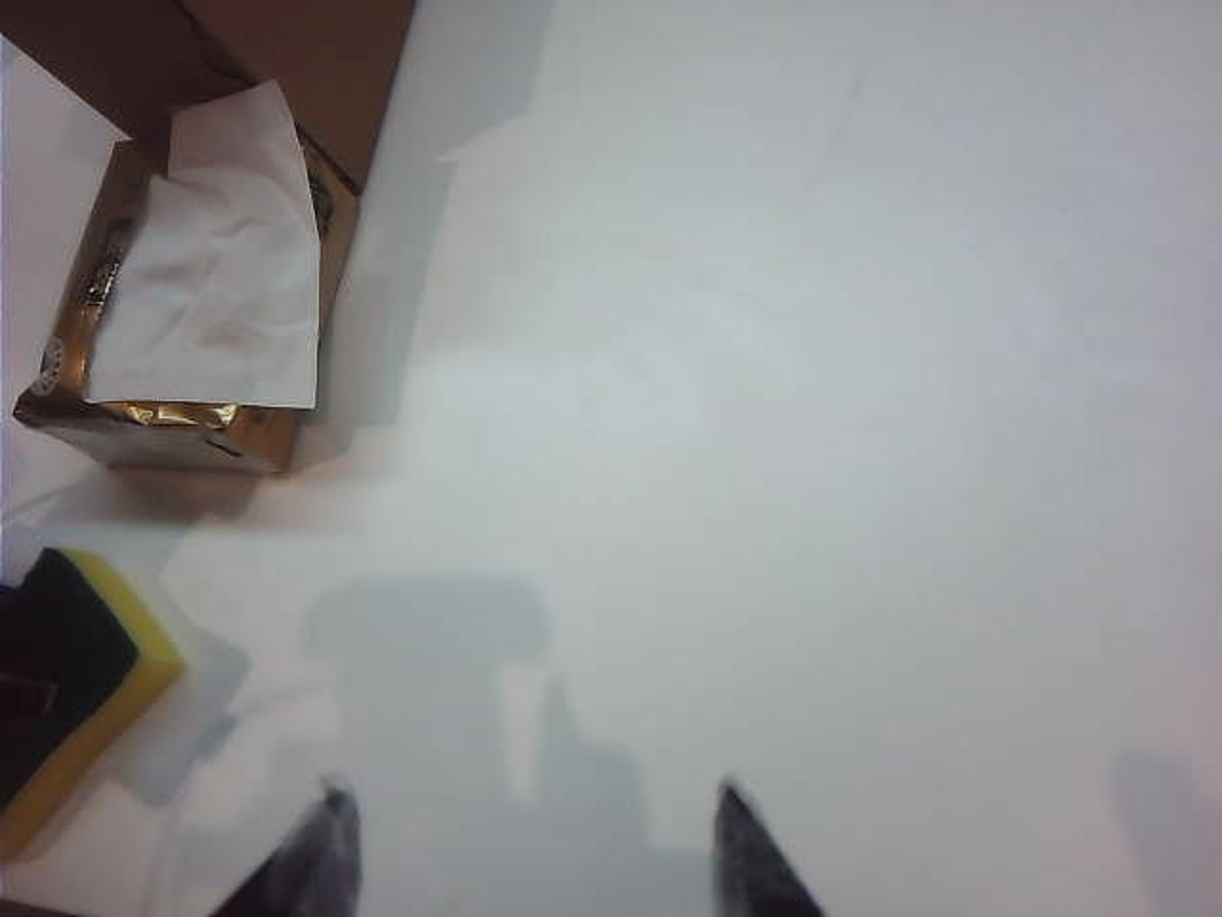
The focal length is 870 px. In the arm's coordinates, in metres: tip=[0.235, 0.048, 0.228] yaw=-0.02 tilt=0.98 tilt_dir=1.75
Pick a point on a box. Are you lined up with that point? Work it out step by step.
Box: pixel (142, 58)
Where the gripper would land if it went straight down: (773, 817)
Gap right in the image ≈ -0.220 m
Gap up in the image ≈ 0.267 m
Image right, in the arm's axes = (cos(yaw), sin(yaw)) = (cos(-0.02), sin(-0.02)) = (1.000, -0.020)
Image up, in the arm's axes = (-sin(yaw), cos(yaw)) = (0.020, 1.000)
Move = gap right × image right + gap up × image up = -0.220 × (1.000, -0.020) + 0.267 × (0.020, 1.000) = (-0.215, 0.271) m
Target = tip + move = (0.235, 0.048) + (-0.215, 0.271) = (0.020, 0.319) m
Length of the move = √((-0.215)² + 0.271²) = 0.346 m
Lined up (within 0.02 m)? 0.346 ≥ 0.02, so no
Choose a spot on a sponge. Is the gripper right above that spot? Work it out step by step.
Sponge: pixel (83, 639)
Where the gripper would land if it went straight down: (773, 817)
Gap right in the image ≈ -0.266 m
Gap up in the image ≈ 0.059 m
Image right, in the arm's axes = (cos(yaw), sin(yaw)) = (cos(-0.02), sin(-0.02)) = (1.000, -0.020)
Image up, in the arm's axes = (-sin(yaw), cos(yaw)) = (0.020, 1.000)
Move = gap right × image right + gap up × image up = -0.266 × (1.000, -0.020) + 0.059 × (0.020, 1.000) = (-0.265, 0.064) m
Target = tip + move = (0.235, 0.048) + (-0.265, 0.064) = (-0.030, 0.112) m
Length of the move = √((-0.265)² + 0.064²) = 0.273 m
Lined up (within 0.02 m)? 0.273 ≥ 0.02, so no
